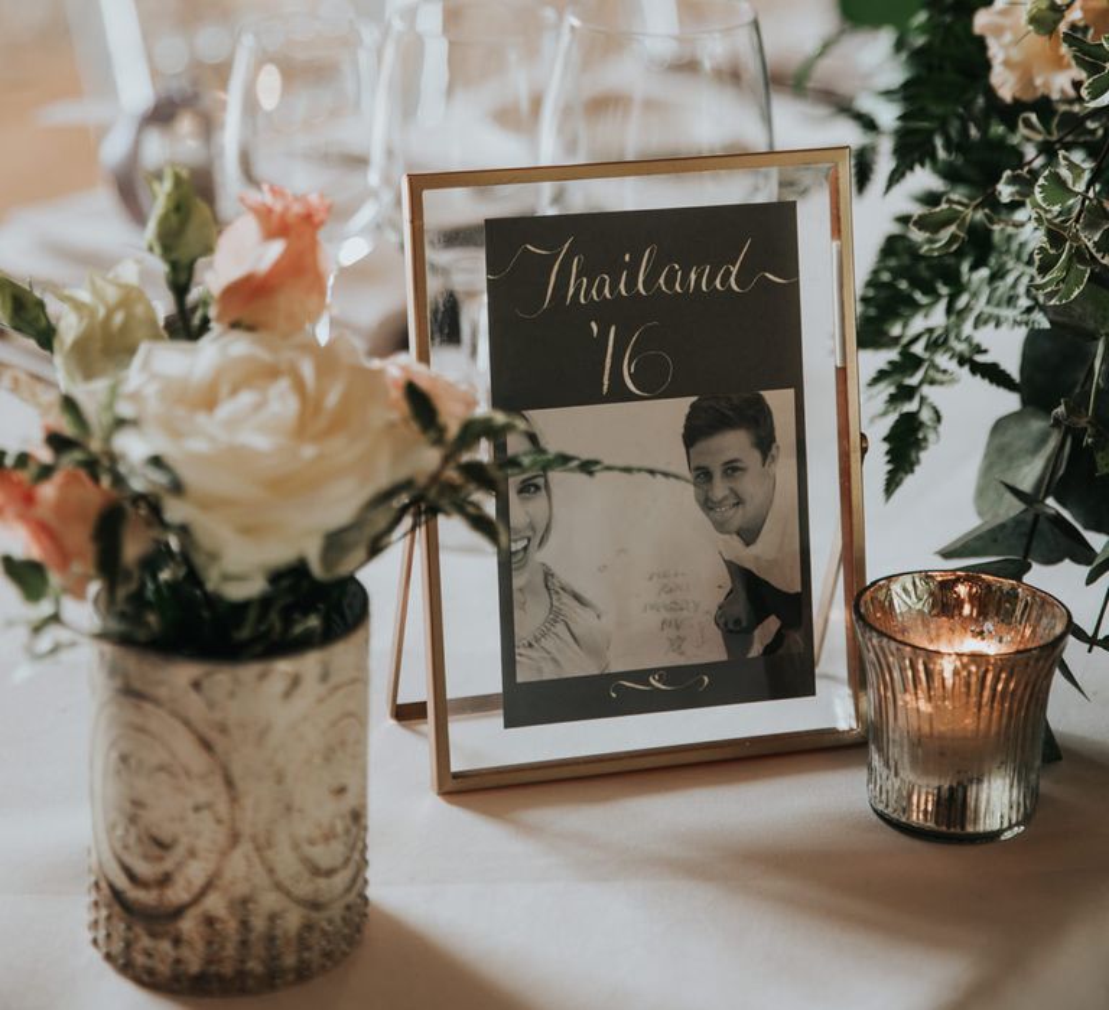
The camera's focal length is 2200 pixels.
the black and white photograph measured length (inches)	5.6
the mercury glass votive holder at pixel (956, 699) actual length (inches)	2.9
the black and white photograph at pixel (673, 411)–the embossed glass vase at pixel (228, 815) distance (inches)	7.2
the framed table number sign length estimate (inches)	6.9
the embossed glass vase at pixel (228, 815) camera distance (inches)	20.7
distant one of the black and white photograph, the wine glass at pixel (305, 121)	wine glass
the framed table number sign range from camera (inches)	24.8
